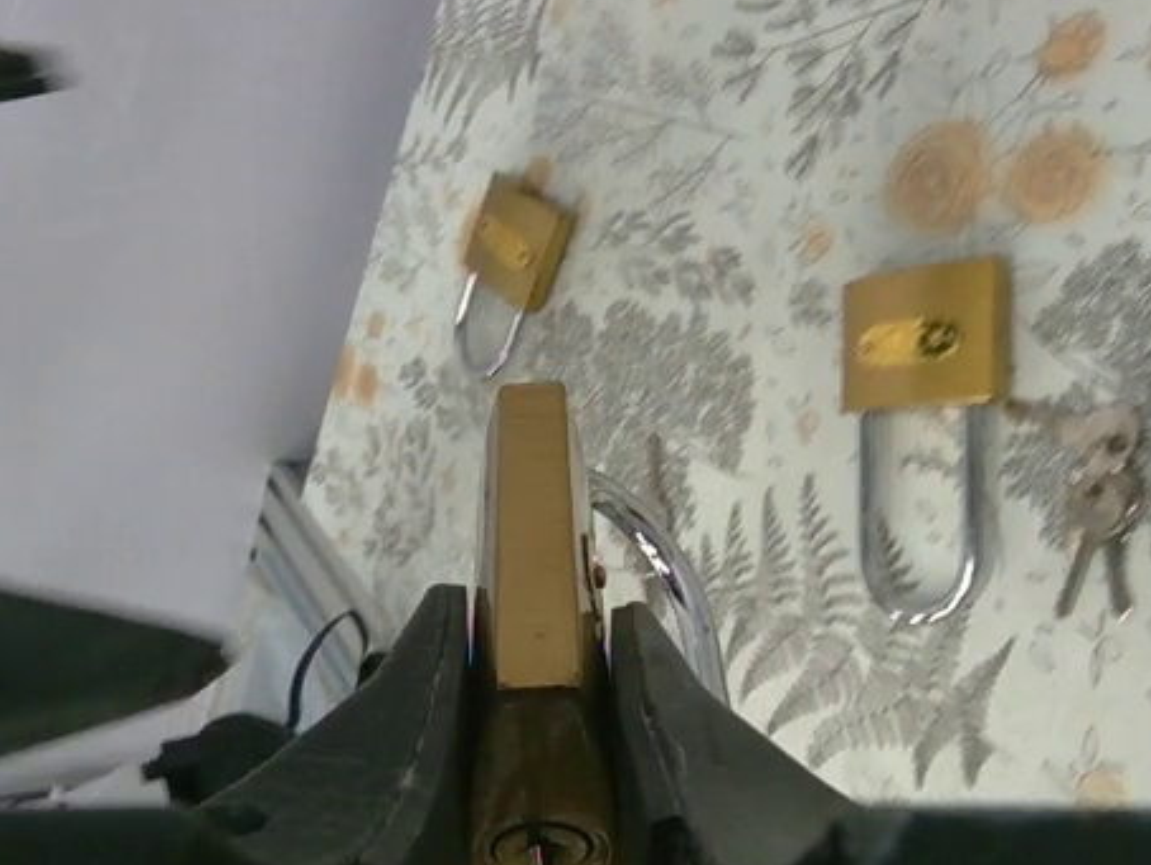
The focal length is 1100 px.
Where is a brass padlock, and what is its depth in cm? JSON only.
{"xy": [921, 313], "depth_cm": 35.0}
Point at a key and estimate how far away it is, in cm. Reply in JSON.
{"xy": [1101, 493], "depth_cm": 31.4}
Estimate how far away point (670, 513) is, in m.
0.459
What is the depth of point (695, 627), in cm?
43.3
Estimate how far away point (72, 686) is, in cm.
17.0
